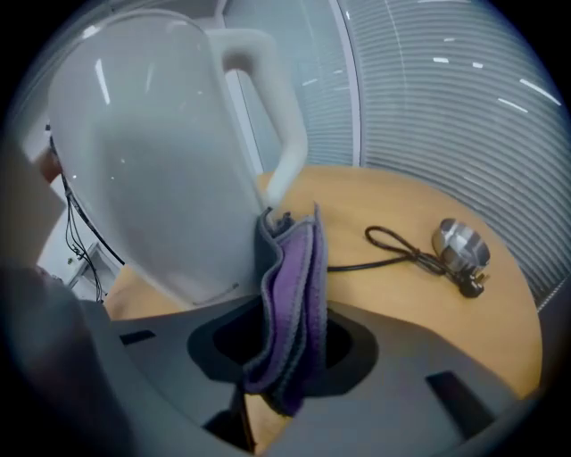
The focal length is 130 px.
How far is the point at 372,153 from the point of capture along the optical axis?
424mm

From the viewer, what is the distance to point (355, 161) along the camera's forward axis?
493 millimetres

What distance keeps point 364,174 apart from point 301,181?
21.8cm

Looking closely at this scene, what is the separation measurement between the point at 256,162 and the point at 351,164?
106.4 centimetres

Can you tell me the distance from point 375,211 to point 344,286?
175 millimetres

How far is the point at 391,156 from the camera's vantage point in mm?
368

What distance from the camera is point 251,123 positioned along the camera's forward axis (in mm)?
1080

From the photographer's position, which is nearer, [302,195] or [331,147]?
[302,195]

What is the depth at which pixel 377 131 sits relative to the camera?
1.178 feet

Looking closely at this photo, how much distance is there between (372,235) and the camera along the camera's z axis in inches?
7.50

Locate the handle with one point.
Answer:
[268, 90]

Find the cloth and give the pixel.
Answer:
[293,286]

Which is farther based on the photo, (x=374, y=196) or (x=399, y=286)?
(x=374, y=196)

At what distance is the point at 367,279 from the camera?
0.143 metres

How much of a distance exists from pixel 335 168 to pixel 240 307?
1.820 feet

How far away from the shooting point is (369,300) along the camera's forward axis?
124 millimetres

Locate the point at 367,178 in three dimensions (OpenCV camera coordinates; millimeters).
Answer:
(250, -150, 368)

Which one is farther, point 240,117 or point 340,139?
point 240,117

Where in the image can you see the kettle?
(161, 162)

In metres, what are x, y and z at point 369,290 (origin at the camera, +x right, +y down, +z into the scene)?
(0.096, 0.073, 0.132)
